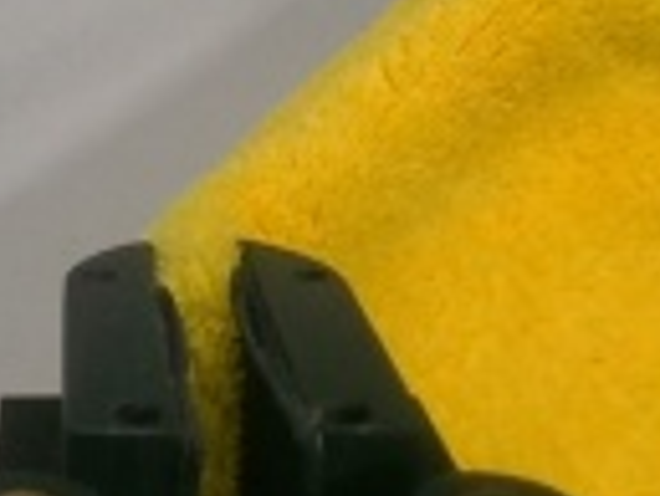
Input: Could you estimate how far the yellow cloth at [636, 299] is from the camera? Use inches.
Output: ~6.5 in
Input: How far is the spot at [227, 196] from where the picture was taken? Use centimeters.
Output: ~11.7 cm
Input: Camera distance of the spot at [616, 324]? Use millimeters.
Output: ~163 mm
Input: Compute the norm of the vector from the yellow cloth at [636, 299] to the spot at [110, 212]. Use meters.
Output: ~0.074 m
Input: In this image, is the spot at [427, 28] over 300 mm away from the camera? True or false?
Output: false
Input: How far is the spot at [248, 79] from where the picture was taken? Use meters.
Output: ~0.185 m
